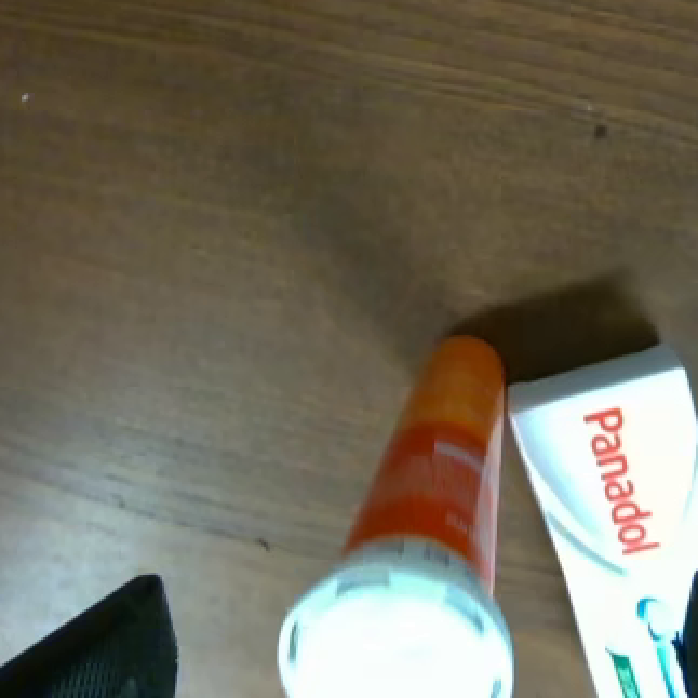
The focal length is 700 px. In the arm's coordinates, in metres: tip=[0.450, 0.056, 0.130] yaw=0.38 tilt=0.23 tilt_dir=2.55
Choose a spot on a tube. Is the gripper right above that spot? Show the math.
Tube: at (431, 511)
Spot straight below the gripper: (427, 608)
Offset right in the image ≈ -0.003 m
Offset up in the image ≈ 0.004 m
Image right, in the arm's axes = (cos(yaw), sin(yaw)) = (cos(0.38), sin(0.38)) = (0.929, 0.371)
Image up, in the arm's axes = (-sin(yaw), cos(yaw)) = (-0.371, 0.929)
Move = offset right × image right + offset up × image up = -0.003 × (0.929, 0.371) + 0.004 × (-0.371, 0.929) = (-0.004, 0.003) m
Target = tip + move = (0.450, 0.056) + (-0.004, 0.003) = (0.446, 0.059) m
Distance to move = √((-0.004)² + 0.003²) = 0.005 m
Lined up (within 0.02 m)? 0.005 < 0.02, so yes
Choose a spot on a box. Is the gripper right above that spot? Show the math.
Box: at (625, 521)
Spot straight below the gripper: (427, 608)
Offset right in the image ≈ 0.044 m
Offset up in the image ≈ -0.043 m, ignoring height (the point only appears above the landing spot because of the viewpoint)
Image right, in the arm's axes = (cos(yaw), sin(yaw)) = (cos(0.38), sin(0.38)) = (0.929, 0.371)
Image up, in the arm's axes = (-sin(yaw), cos(yaw)) = (-0.371, 0.929)
Move = offset right × image right + offset up × image up = 0.044 × (0.929, 0.371) + (-0.043) × (-0.371, 0.929) = (0.057, -0.024) m
Target = tip + move = (0.450, 0.056) + (0.057, -0.024) = (0.507, 0.032) m
Distance to move = √(0.057² + (-0.024)²) = 0.062 m
Lined up (within 0.02 m)? 0.062 ≥ 0.02, so no
